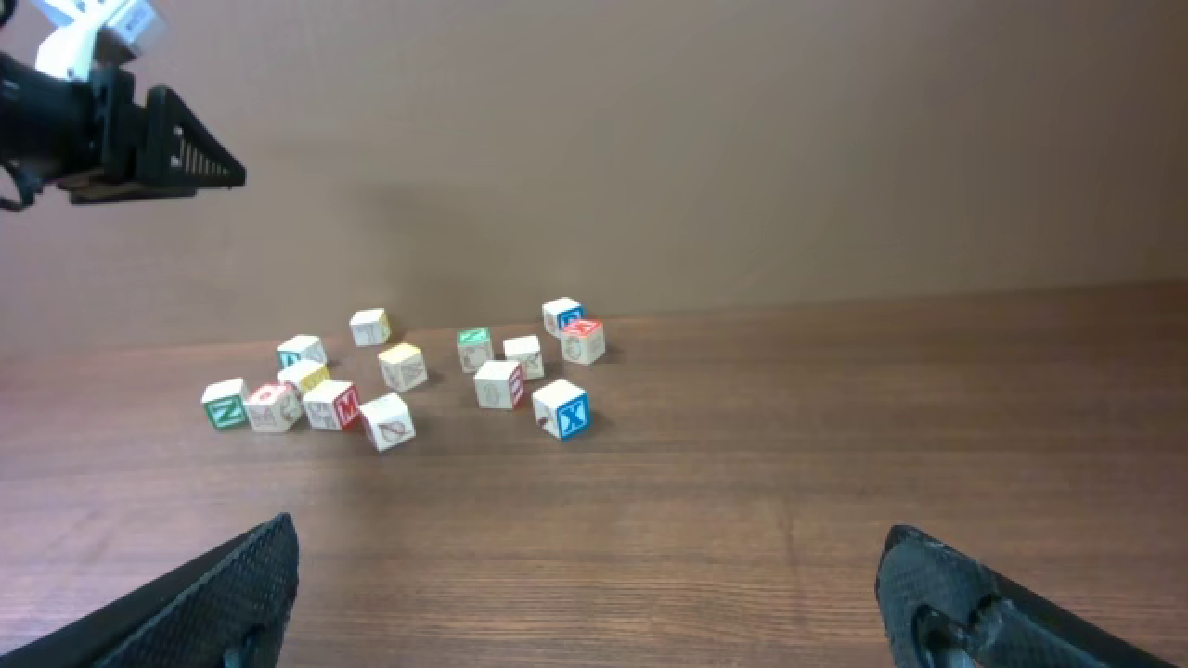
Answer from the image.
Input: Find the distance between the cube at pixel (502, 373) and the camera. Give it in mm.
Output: 497 millimeters
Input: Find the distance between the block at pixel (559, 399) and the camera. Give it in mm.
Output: 447 millimeters
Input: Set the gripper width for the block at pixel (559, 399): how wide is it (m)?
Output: 0.043 meters
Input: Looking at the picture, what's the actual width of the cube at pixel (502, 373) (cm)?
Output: 3.8 centimeters
